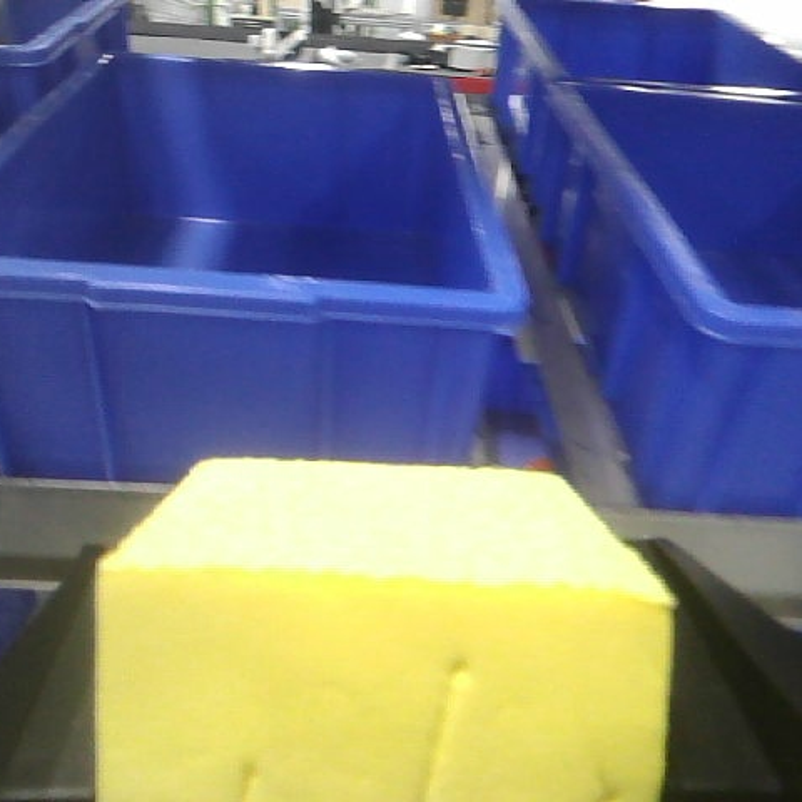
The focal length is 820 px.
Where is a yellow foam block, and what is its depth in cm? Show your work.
Position in the image: (376, 669)
Endpoints: (96, 629), (672, 629)
Span in pixels = 672 - 96 = 576 px
Real span ≈ 5.4 cm
Distance = focal length · real span / span in pixels = 820 · 5.4 / 576 = 7.7 cm
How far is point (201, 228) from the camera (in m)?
0.90
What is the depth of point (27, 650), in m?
0.09
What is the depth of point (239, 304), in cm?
45.3
